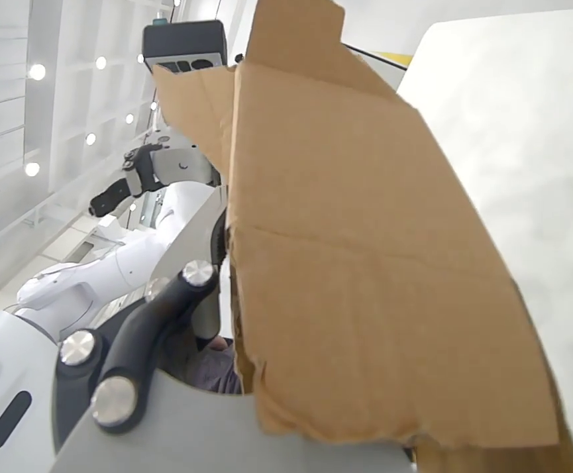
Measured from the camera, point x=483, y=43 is 40.3cm away.
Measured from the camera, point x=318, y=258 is 7.5cm away.
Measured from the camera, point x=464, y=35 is 44.3cm away.
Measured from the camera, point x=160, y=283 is 8.4cm away.
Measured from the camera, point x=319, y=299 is 7.1cm away.
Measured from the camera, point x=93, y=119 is 541.0cm away.
